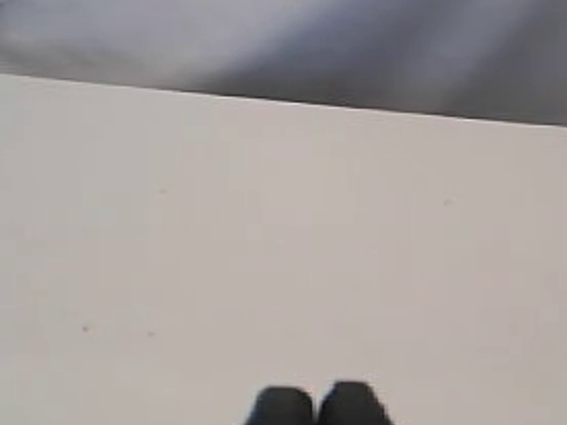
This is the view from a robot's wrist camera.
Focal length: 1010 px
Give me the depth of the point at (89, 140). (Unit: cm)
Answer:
62.7 cm
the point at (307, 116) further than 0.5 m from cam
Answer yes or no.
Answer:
Yes
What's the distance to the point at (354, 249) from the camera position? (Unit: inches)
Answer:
20.8 in
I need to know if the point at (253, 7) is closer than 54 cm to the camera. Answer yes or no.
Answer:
No
